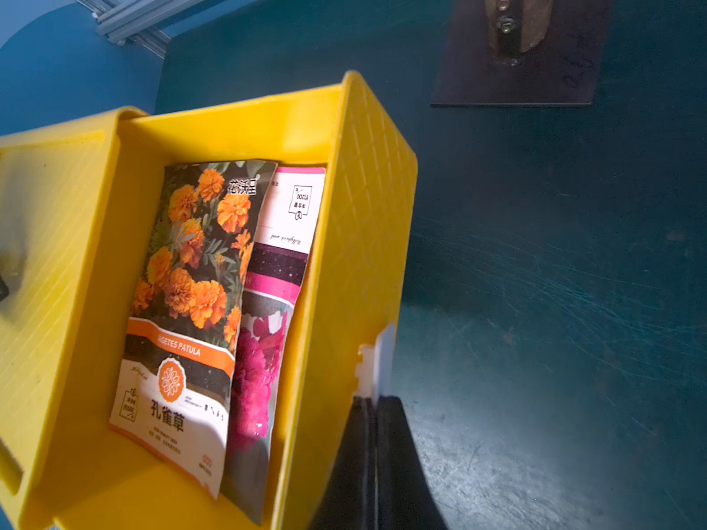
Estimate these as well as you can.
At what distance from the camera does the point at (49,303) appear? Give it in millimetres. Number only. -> 159
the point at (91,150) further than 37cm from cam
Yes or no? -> No.
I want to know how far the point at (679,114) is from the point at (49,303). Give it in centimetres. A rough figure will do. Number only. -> 43
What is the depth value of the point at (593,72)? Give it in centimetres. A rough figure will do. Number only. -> 24
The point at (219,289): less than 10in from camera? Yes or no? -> Yes.
